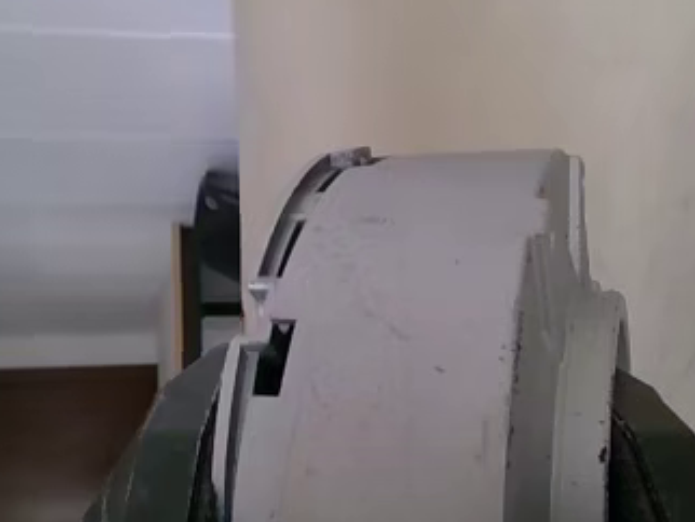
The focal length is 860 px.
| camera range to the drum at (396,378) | 7.3 centimeters. |
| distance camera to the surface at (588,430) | 7.5 centimeters. |
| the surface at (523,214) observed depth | 8.1 centimeters. |
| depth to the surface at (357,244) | 8.2 centimeters. |
